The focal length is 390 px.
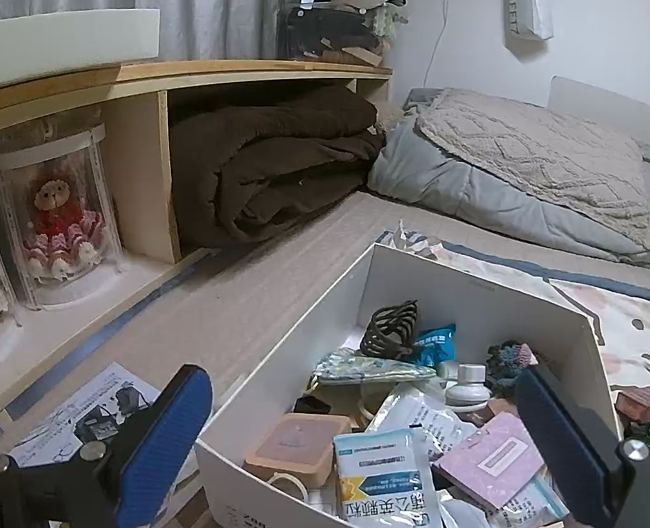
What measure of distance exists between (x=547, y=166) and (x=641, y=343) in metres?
0.53

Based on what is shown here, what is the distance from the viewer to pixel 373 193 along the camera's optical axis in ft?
3.15

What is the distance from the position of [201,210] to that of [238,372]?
0.710 feet

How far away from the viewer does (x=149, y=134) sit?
1.471 ft

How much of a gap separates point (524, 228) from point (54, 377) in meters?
0.92

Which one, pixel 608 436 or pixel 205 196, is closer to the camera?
pixel 608 436

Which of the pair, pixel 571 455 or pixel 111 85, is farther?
pixel 111 85

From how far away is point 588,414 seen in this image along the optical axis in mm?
73

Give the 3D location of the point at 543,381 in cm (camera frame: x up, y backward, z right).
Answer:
(-3.3, -9.1, 6.0)

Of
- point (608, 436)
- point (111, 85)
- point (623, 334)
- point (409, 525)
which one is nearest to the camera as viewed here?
point (608, 436)

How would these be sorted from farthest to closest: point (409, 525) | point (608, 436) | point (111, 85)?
point (111, 85) > point (409, 525) > point (608, 436)

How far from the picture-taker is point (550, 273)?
1.991 feet

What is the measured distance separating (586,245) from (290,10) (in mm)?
1110

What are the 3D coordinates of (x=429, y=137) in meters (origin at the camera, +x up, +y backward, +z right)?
(0.302, -0.857, 0.243)

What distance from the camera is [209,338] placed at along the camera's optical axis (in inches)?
17.52

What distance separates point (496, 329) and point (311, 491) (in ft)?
0.89

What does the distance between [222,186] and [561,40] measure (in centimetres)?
118.9

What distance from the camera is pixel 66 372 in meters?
0.36

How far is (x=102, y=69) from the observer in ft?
1.05

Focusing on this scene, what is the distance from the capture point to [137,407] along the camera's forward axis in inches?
13.24

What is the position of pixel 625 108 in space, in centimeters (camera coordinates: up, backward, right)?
(52.5, -92.0, 98.9)

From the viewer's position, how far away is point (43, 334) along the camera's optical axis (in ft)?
1.23
